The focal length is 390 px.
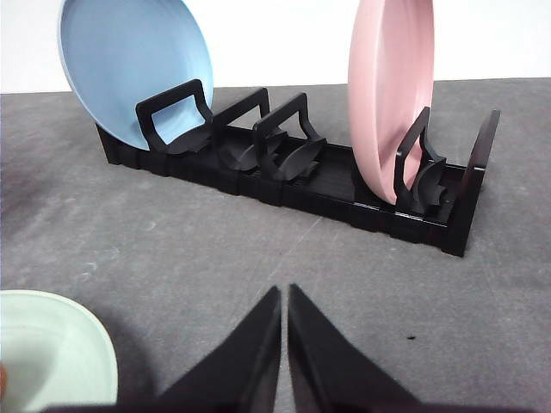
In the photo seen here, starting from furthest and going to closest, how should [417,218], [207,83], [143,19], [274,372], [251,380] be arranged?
1. [207,83]
2. [143,19]
3. [417,218]
4. [274,372]
5. [251,380]

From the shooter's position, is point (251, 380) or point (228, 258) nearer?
point (251, 380)

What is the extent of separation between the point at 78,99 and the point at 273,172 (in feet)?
0.67

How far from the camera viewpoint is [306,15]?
0.64 metres

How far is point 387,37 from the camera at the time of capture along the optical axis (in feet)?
1.13

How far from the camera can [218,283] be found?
296 mm

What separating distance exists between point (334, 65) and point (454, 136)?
27.3 centimetres

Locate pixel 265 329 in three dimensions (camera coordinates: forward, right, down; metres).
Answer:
(0.095, -0.004, 0.030)

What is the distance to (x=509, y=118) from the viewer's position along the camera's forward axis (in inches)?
20.98

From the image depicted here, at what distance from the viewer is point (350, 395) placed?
6.9 cm

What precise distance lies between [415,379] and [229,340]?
0.576 ft

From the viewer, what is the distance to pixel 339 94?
0.65m

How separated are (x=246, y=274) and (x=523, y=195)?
27.7 cm

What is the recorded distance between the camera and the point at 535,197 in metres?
0.37

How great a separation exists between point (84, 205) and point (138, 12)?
23.0 centimetres

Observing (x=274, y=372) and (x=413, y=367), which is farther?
(x=413, y=367)

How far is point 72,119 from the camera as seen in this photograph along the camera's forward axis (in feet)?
1.99

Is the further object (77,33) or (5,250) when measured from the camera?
(77,33)

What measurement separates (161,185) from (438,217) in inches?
11.10

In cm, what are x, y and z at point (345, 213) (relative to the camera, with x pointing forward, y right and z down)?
(34.7, 5.6, 0.7)

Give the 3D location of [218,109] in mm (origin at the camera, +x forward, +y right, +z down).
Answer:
(615, -102, -151)

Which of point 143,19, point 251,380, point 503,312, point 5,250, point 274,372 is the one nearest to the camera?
point 251,380

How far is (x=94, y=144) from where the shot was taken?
520mm
